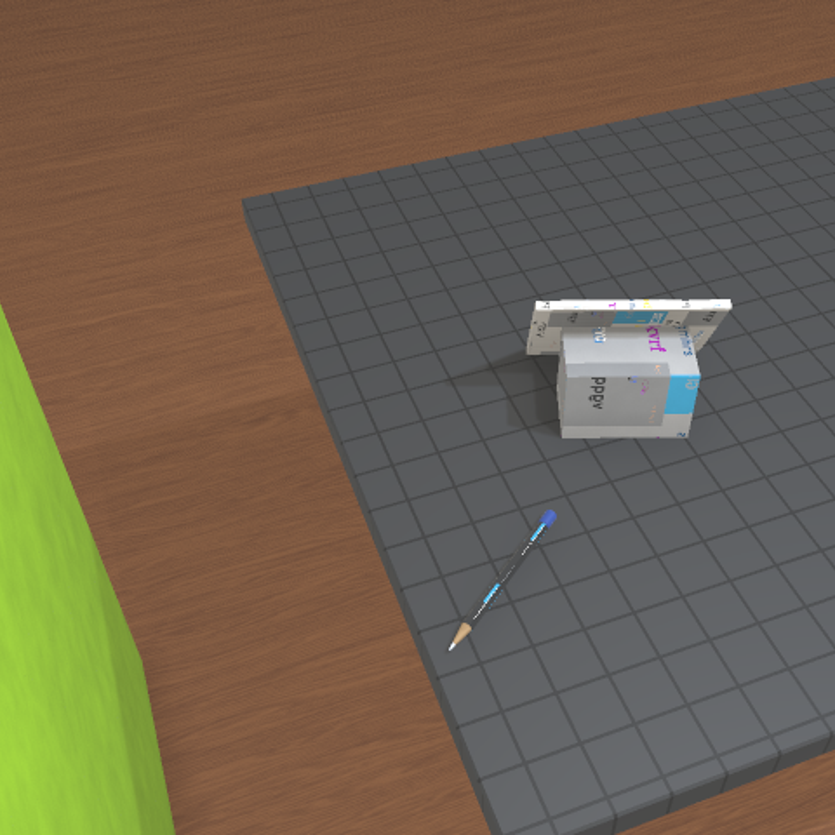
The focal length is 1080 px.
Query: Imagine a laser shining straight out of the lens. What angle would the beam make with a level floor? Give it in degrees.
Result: 45
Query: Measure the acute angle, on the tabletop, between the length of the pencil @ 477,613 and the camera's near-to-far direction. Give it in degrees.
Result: 36
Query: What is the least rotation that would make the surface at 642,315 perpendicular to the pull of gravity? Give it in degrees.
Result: 60
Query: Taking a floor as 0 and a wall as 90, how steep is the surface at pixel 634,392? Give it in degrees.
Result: 90
